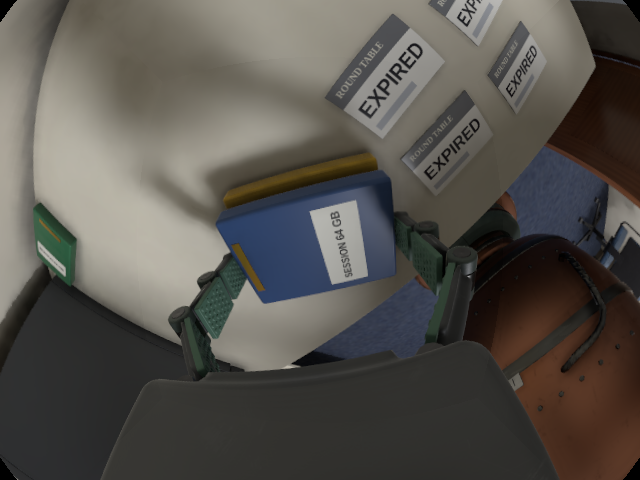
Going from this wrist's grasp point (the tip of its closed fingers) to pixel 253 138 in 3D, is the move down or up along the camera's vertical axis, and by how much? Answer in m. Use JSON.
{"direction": "up", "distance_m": 0.083}

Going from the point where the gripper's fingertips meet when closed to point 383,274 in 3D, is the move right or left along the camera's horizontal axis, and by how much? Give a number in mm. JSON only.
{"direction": "right", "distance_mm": 56}

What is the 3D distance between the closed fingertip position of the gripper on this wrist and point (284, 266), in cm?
2.6

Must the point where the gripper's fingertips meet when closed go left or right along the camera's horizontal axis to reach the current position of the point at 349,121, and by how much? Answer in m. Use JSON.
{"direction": "right", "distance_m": 0.025}

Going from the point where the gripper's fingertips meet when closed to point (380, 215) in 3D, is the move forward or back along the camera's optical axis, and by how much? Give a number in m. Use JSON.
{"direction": "back", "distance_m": 0.019}

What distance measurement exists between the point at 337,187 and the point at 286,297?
0.10m

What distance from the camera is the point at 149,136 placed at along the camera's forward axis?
0.14 meters

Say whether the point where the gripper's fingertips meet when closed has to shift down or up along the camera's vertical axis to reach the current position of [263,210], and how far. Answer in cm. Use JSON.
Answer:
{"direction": "up", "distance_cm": 2.7}

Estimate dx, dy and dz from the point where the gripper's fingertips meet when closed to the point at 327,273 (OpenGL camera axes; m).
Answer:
(0.009, -0.018, -0.009)

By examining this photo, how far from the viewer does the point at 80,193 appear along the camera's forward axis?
0.15 metres

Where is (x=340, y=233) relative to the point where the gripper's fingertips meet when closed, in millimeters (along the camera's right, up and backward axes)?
(17, 12, 13)

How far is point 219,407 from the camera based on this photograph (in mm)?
38

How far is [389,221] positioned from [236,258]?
0.369ft

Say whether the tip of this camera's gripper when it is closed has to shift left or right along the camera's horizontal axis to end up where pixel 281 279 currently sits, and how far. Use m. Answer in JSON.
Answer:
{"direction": "left", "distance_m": 0.027}

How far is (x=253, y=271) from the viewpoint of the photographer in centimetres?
17.1

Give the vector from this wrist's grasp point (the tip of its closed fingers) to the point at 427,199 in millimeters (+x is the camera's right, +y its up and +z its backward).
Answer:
(103, 46, -28)

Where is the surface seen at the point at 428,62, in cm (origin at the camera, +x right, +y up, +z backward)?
(8.0, 13.1, -12.4)

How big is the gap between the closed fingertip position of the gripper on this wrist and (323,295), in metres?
0.11

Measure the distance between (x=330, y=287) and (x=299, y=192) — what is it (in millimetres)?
84

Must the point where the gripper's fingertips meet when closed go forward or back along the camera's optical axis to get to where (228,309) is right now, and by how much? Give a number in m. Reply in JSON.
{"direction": "back", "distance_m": 0.030}
